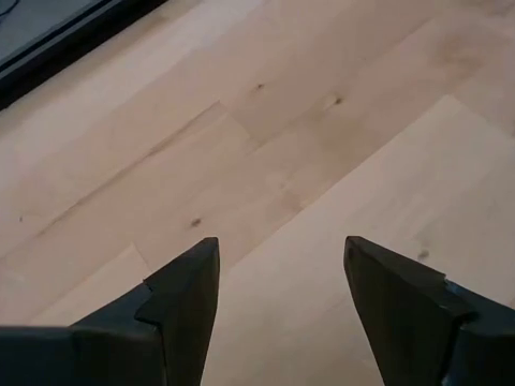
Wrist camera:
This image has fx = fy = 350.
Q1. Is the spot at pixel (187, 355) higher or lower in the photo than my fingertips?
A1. Lower.

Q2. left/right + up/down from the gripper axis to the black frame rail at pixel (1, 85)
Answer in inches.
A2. Left: 7.5 in, up: 1.8 in.

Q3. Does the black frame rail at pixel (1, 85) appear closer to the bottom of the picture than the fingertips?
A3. No.

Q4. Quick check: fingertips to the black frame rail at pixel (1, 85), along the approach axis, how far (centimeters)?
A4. 16.7 cm.

